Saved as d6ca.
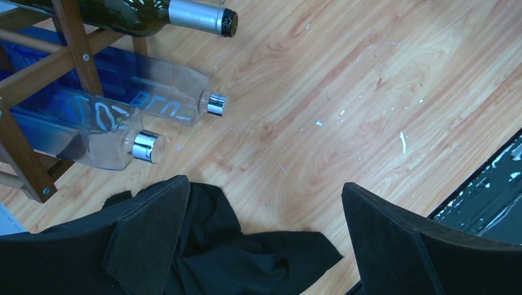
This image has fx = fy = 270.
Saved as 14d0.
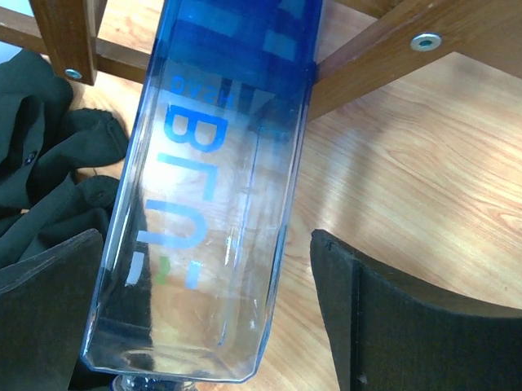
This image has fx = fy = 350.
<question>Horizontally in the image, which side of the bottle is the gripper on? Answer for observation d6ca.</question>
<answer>right</answer>
